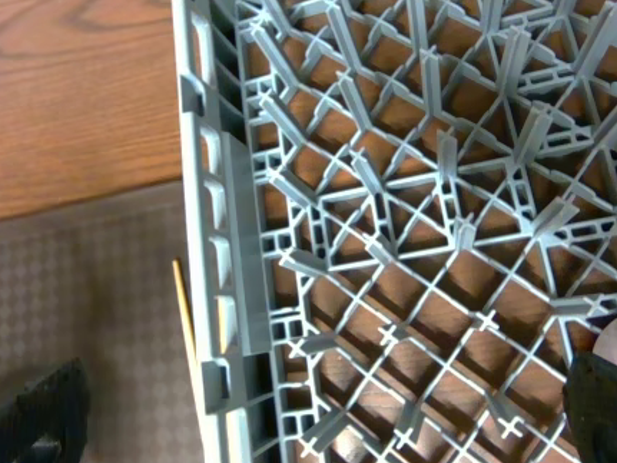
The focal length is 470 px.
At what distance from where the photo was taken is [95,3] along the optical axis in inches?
19.01

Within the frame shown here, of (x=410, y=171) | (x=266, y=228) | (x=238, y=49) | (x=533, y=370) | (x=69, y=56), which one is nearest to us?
(x=533, y=370)

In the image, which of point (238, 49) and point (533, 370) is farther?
point (238, 49)

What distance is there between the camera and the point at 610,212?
30.0cm

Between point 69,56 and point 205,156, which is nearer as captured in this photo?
point 205,156

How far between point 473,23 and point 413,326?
0.770ft

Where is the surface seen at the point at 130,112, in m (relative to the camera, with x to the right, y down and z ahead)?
(-0.168, -0.113, 0.445)

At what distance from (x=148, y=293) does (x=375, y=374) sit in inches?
7.97

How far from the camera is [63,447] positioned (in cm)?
8.6

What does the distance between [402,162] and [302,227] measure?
3.60 inches

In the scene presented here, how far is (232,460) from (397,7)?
0.347 metres

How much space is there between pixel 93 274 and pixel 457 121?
333mm

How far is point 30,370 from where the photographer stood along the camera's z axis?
421mm

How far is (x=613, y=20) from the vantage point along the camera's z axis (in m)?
0.255

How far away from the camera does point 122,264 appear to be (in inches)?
16.25

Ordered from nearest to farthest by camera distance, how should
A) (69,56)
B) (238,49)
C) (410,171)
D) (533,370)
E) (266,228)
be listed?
(533,370), (410,171), (266,228), (238,49), (69,56)

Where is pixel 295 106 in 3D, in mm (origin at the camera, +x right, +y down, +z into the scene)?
(-10, -104, 387)

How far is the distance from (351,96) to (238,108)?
4.84 inches

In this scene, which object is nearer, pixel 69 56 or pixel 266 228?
pixel 266 228

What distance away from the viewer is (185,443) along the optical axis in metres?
0.366

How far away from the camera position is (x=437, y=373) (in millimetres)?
321

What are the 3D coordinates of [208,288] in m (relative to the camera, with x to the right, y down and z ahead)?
(-0.060, 0.035, 0.286)

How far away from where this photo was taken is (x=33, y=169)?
467 millimetres
